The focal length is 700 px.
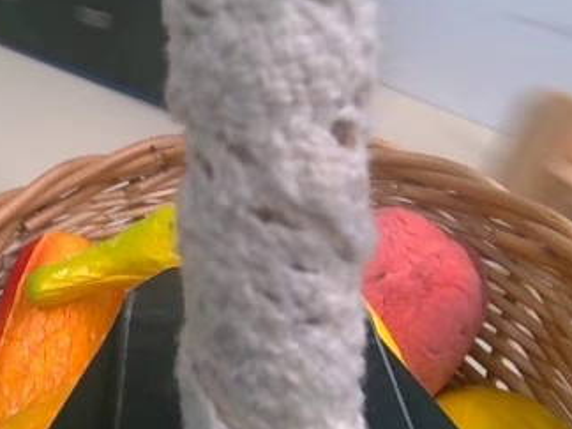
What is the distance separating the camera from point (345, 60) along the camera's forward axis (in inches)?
2.25

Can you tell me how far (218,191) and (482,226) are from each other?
185mm

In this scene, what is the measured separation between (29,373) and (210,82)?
0.464ft

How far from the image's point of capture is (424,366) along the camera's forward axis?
0.687 ft

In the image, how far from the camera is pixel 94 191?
22.1 cm

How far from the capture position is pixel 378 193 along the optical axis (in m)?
0.223

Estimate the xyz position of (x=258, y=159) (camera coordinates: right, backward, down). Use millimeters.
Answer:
(-2, -56, -4)

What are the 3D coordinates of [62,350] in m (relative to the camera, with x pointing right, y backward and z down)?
(-0.059, -0.179, 0.036)

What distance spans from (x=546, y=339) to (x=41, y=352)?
142mm

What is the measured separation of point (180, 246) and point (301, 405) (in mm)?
17

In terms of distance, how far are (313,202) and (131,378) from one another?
26 millimetres

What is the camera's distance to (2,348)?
176 mm

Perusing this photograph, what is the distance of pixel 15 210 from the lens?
0.197 m

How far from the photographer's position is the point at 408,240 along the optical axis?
0.219 m

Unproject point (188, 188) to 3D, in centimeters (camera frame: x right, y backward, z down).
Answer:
(-0.9, -6.0, -0.2)

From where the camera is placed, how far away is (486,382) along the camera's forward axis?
236mm

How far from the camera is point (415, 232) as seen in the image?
8.71 inches

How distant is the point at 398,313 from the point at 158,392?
15.2 cm
